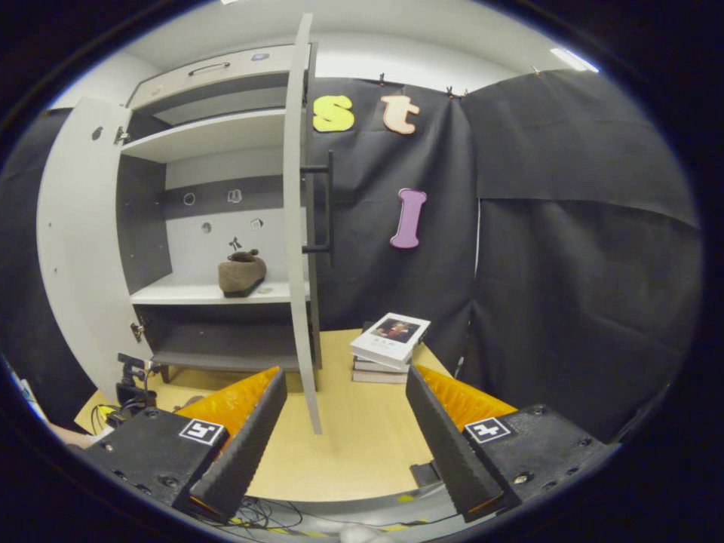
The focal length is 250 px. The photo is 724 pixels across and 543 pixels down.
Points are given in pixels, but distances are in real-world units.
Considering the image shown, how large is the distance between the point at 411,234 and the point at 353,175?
1.291ft

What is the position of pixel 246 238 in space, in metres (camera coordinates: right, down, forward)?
(-0.378, -0.125, 0.721)

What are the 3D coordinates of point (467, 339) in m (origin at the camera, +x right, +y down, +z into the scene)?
(0.606, 0.432, 1.232)

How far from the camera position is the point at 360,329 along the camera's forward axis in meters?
1.094

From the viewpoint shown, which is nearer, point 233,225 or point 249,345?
point 249,345

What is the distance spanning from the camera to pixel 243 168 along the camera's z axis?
653 millimetres

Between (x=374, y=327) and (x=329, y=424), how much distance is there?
422mm

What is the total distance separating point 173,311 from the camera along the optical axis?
630 mm

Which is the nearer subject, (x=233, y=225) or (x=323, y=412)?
(x=323, y=412)

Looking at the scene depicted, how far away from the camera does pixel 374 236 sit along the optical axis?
40.74 inches

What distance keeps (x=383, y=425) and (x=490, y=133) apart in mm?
1342

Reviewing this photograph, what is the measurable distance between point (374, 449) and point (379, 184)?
42.15 inches

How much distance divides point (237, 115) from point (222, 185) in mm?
342

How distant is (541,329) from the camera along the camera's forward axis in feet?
2.467

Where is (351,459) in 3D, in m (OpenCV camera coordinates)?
(-0.011, 0.471, 0.377)

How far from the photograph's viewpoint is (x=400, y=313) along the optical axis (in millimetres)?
1151

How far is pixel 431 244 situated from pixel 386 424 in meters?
0.864

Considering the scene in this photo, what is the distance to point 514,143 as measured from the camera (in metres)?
0.729

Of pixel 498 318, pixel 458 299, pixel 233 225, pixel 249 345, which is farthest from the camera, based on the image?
pixel 458 299

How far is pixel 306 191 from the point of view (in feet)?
1.490

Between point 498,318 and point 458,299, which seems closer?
point 498,318

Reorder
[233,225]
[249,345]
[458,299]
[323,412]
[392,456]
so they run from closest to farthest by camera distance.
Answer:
[392,456] → [323,412] → [249,345] → [233,225] → [458,299]

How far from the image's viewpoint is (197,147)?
1.614ft
